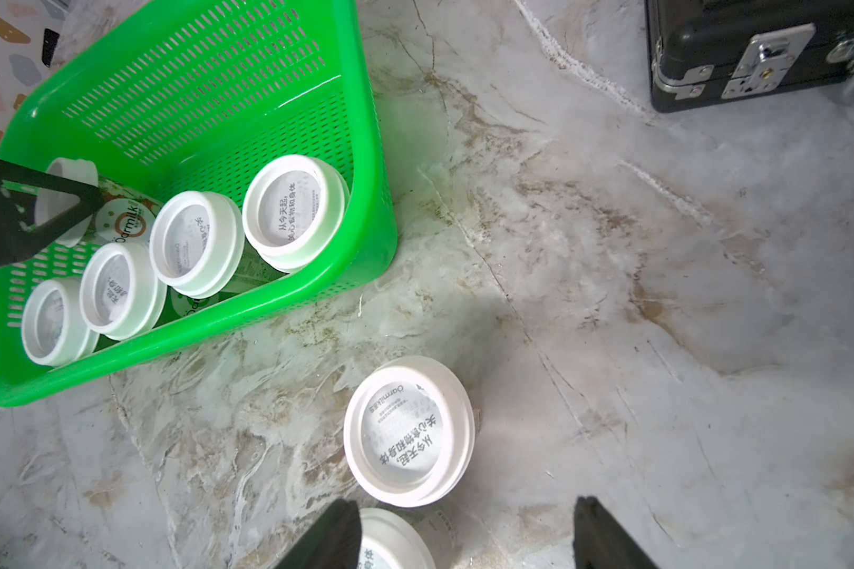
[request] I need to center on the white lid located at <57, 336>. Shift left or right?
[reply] left
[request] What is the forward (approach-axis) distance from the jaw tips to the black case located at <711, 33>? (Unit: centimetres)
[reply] 16.5
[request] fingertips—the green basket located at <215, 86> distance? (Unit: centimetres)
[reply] 41.3
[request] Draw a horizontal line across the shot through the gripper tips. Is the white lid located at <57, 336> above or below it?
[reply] above
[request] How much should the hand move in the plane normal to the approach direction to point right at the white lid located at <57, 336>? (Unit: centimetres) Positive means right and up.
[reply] -34.0, -5.9
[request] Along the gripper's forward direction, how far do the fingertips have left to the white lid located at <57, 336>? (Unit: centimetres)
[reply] 18.8
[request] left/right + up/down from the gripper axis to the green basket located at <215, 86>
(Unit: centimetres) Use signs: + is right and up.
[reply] -23.6, 11.7
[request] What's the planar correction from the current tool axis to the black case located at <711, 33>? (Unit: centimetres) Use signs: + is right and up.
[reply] 12.6, 12.7
